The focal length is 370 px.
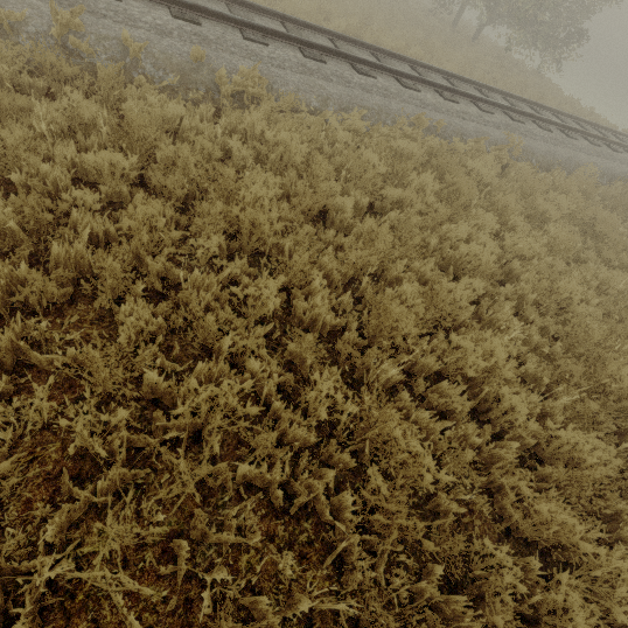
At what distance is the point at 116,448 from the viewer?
274 centimetres

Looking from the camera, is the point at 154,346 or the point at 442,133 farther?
the point at 442,133

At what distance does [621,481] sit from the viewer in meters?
4.27

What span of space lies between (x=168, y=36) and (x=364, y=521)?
7.95m

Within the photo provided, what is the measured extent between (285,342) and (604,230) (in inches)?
324

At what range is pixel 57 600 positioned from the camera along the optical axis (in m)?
2.09

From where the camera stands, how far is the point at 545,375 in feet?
15.7

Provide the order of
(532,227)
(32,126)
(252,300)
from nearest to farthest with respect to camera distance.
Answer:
(252,300) → (32,126) → (532,227)

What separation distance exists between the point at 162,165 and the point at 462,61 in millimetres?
16919

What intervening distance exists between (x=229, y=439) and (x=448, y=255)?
14.0 feet

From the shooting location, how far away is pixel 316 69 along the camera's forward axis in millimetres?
7804

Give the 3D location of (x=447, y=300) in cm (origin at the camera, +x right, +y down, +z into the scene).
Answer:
(169, -18, 484)

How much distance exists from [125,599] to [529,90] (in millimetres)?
22294

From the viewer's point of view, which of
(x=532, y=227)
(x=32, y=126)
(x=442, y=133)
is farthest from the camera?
(x=442, y=133)

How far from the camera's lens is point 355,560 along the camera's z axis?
2.77m

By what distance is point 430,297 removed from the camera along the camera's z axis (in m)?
4.94

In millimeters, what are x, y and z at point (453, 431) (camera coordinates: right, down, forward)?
(1408, 1180, 3953)

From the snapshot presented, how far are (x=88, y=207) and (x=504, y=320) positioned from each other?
521 cm

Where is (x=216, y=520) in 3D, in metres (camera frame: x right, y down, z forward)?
(-0.71, 1.47, 2.74)

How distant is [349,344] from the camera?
4050 mm

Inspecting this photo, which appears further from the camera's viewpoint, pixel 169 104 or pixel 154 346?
pixel 169 104

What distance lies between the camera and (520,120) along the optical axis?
11.2 meters

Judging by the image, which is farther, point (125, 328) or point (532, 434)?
point (532, 434)
